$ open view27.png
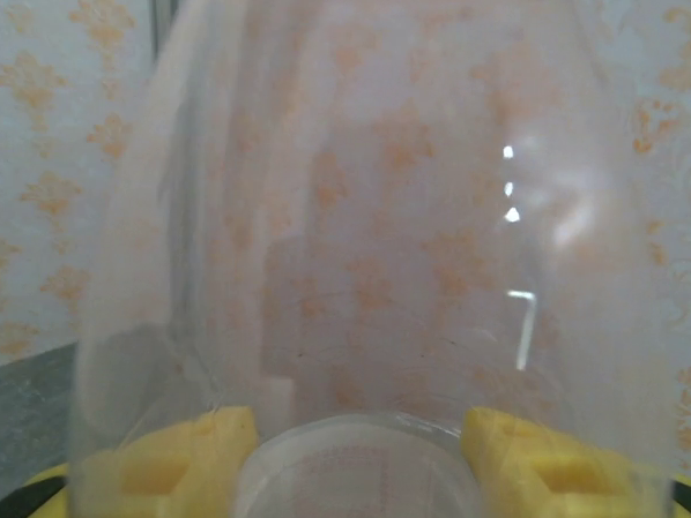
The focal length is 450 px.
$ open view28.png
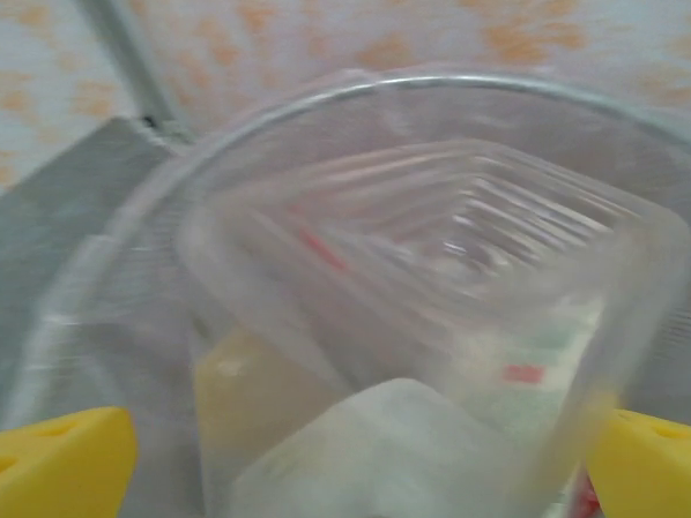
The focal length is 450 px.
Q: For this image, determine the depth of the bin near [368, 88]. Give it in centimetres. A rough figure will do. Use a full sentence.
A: The bin near [368, 88] lies at roughly 19 centimetres from the camera.
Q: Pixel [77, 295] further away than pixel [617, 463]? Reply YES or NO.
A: YES
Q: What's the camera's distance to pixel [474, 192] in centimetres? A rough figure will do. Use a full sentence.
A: Measured from the camera, pixel [474, 192] is 23 centimetres away.
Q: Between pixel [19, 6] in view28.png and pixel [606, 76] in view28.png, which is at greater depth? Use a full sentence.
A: As for pixel [19, 6] in view28.png and pixel [606, 76] in view28.png, the farther away is pixel [19, 6] in view28.png.
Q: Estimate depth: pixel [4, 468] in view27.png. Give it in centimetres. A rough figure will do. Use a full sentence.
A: Looking through the camera, pixel [4, 468] in view27.png is about 48 centimetres away.
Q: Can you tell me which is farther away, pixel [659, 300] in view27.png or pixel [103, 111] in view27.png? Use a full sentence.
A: Depth comparison of pixel [659, 300] in view27.png and pixel [103, 111] in view27.png: the farther is pixel [103, 111] in view27.png.
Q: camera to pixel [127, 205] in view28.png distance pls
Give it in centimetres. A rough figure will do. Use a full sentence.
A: By my estimate, pixel [127, 205] in view28.png is 16 centimetres from the camera.
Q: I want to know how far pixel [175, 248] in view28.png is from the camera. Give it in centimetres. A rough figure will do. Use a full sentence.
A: Looking through the camera, pixel [175, 248] in view28.png is about 18 centimetres away.
